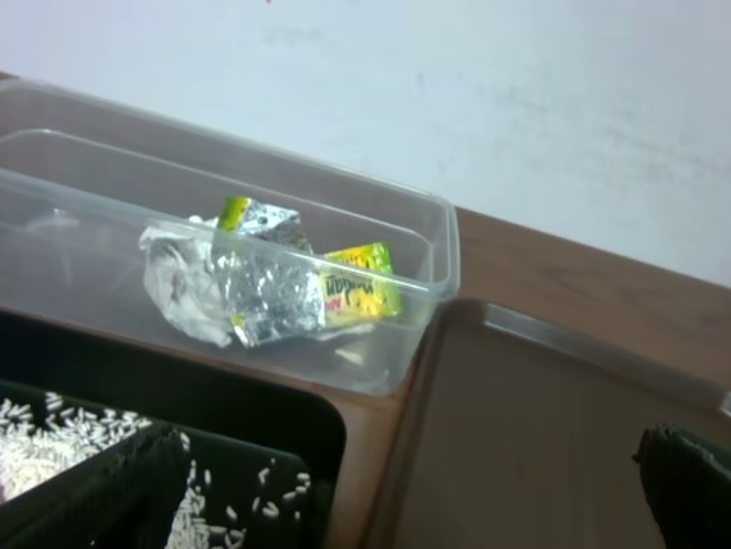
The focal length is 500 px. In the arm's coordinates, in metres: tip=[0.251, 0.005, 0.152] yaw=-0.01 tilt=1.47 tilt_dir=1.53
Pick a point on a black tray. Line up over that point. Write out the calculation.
Black tray: at (250, 420)
Going straight down, the gripper lands: below the image
Offset right in the image ≈ -0.045 m
Offset up in the image ≈ 0.122 m
Image right, in the arm's axes = (cos(yaw), sin(yaw)) = (cos(-0.01), sin(-0.01)) = (1.000, -0.010)
Image up, in the arm's axes = (-sin(yaw), cos(yaw)) = (0.010, 1.000)
Move = offset right × image right + offset up × image up = -0.045 × (1.000, -0.010) + 0.122 × (0.010, 1.000) = (-0.044, 0.122) m
Goal = tip + move = (0.251, 0.005) + (-0.044, 0.122) = (0.207, 0.127) m
Length of the move = √((-0.044)² + 0.122²) = 0.130 m
Lined up before moving (within 0.02 m)? 0.130 ≥ 0.02, so no
